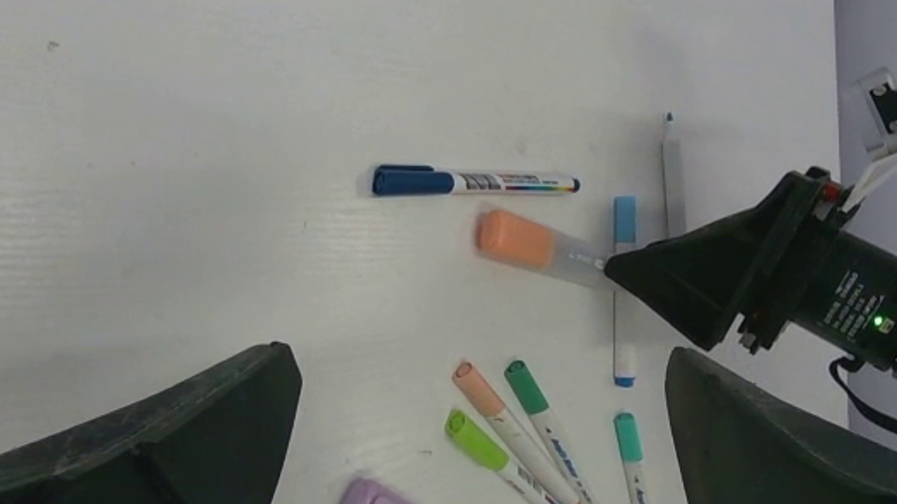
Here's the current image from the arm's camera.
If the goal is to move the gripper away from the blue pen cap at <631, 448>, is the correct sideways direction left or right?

left

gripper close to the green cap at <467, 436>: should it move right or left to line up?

left

